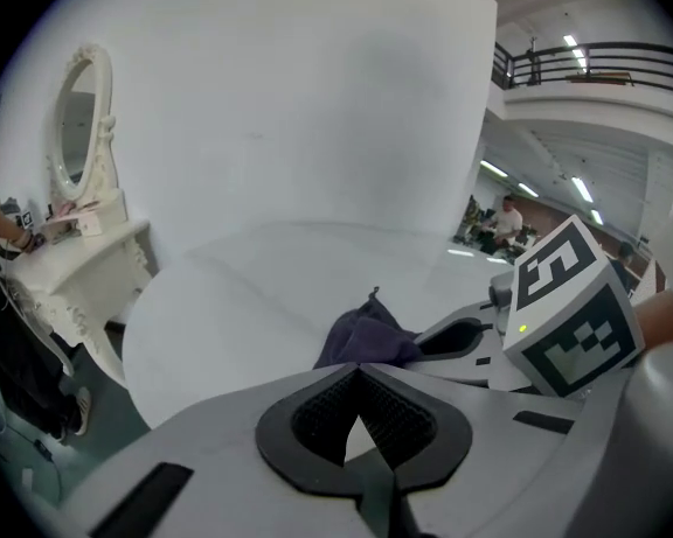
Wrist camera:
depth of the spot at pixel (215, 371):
0.150 metres
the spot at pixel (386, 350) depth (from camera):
0.152 metres
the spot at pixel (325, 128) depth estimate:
0.461 metres
